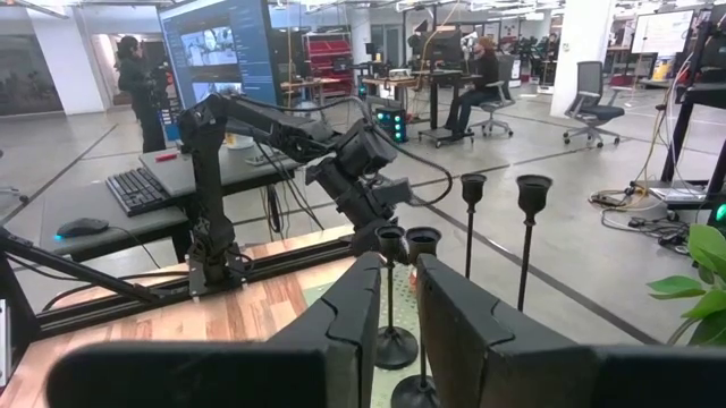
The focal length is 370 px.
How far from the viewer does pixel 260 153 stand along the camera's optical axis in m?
1.358

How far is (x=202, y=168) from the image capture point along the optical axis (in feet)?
2.352

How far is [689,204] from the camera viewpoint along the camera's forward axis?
2859 mm

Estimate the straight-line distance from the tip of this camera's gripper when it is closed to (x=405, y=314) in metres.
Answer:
0.436

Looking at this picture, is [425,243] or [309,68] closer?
[425,243]

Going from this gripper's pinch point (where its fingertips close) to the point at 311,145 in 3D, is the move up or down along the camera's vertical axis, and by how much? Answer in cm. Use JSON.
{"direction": "up", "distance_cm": 10.8}

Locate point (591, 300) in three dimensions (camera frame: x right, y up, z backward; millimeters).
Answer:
(1299, -540, -2076)

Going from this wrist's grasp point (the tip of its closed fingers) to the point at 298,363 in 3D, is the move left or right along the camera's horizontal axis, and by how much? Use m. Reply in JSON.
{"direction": "left", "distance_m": 0.017}

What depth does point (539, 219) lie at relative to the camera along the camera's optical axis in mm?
3024

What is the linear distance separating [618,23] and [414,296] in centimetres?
609.7

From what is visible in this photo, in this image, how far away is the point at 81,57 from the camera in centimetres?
508.8

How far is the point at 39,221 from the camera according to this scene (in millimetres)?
2937

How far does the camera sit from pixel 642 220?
2.890 metres

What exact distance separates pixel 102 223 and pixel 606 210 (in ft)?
11.529

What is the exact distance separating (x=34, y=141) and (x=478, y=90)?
19.074 feet

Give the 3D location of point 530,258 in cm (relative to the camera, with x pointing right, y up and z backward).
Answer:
(114.1, -36.2, -250.0)

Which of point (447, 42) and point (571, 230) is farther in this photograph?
point (447, 42)

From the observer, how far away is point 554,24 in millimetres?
5375

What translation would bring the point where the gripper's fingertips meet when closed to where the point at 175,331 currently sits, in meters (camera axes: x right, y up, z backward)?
(-0.381, -0.230, -0.616)

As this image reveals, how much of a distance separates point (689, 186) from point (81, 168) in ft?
19.345

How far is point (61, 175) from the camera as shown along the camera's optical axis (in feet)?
12.462

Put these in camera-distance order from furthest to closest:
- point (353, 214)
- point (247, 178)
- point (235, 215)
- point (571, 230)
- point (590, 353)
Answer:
point (235, 215)
point (571, 230)
point (247, 178)
point (353, 214)
point (590, 353)

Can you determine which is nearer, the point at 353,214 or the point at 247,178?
the point at 353,214

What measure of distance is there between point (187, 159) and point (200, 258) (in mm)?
643

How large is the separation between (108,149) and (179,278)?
4.647 metres

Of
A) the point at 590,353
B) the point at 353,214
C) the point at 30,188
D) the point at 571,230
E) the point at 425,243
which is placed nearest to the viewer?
the point at 590,353

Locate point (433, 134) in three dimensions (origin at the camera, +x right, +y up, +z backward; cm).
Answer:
(98.3, 98.8, -508.9)
